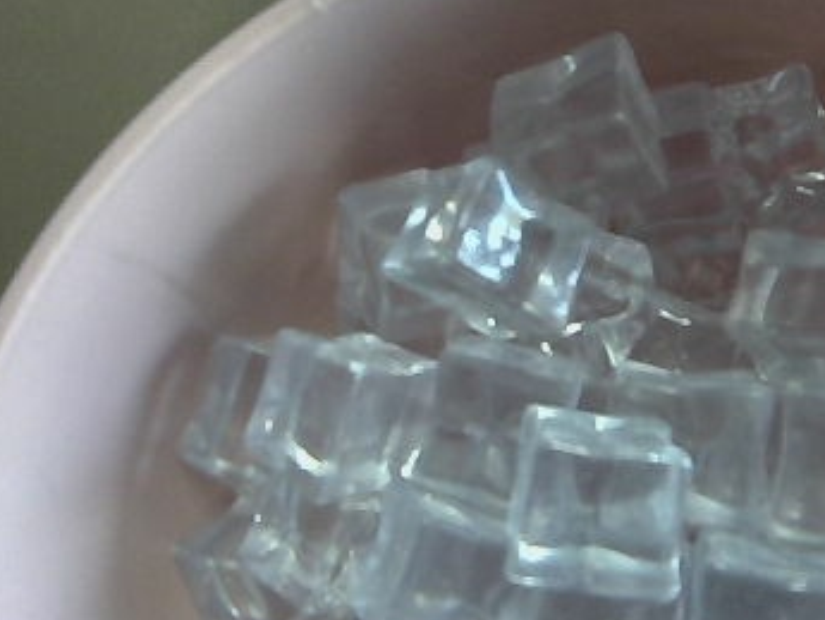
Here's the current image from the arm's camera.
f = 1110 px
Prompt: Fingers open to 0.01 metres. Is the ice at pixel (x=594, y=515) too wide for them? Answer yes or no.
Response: Yes

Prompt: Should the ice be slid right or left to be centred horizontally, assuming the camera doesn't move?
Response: Left

